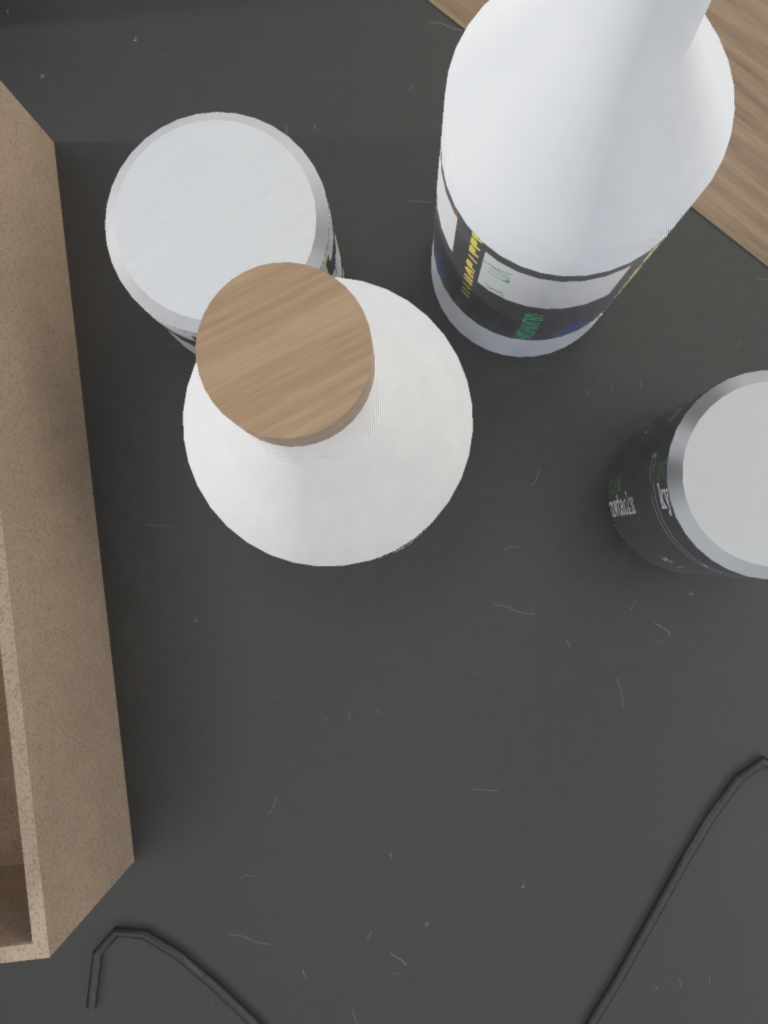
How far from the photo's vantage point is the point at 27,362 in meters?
0.440

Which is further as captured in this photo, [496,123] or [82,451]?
[82,451]

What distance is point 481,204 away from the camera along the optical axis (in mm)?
330

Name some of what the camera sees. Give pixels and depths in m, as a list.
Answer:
- can (213, 214): 0.403 m

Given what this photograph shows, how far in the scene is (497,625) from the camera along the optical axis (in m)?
0.506

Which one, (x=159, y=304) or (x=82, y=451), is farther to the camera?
(x=82, y=451)

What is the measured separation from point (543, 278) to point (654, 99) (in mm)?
92

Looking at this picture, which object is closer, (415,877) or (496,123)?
(496,123)

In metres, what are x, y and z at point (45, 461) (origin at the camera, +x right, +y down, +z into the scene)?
(-0.123, -0.018, 0.447)

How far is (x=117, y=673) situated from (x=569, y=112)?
0.315 meters

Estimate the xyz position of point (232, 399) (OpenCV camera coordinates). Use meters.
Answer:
(-0.026, -0.019, 0.208)

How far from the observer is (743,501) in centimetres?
38.4

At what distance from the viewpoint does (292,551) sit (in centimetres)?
31.6

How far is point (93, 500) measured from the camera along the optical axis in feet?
1.674

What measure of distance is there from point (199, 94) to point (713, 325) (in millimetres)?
234

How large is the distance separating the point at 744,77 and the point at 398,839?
0.985m

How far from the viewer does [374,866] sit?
1.654 ft

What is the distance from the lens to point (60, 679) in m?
0.433
